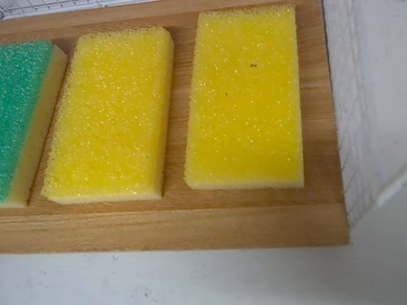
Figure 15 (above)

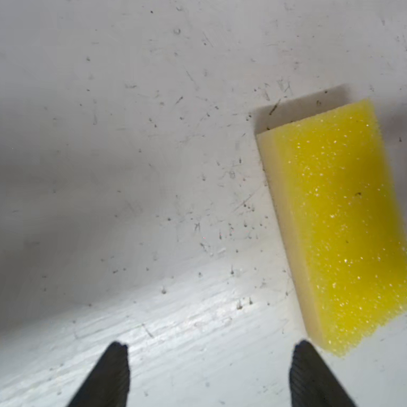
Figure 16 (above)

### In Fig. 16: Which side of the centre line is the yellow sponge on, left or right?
right

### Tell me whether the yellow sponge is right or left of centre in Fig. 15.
left

